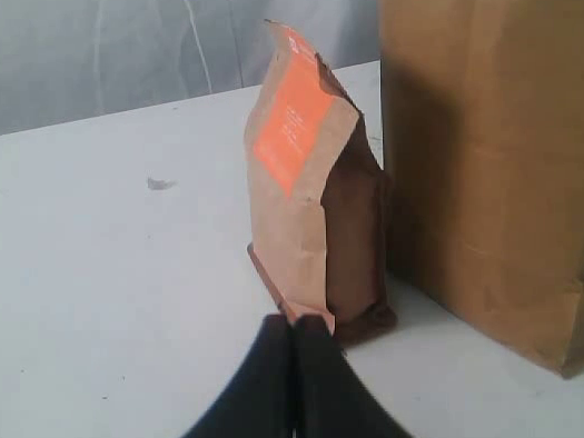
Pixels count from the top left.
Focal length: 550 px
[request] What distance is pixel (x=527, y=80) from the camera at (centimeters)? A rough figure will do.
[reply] 24
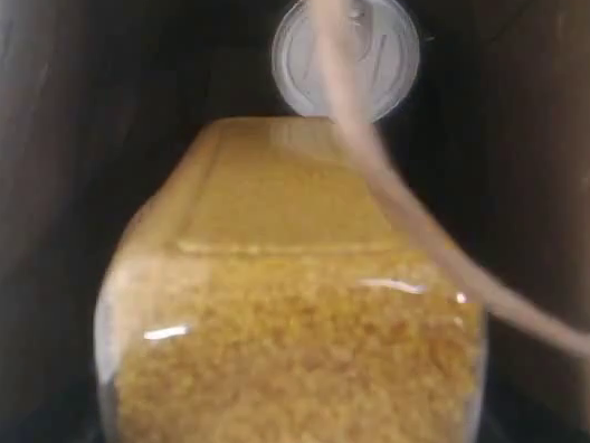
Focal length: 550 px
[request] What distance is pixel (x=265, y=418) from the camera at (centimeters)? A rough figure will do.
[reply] 7
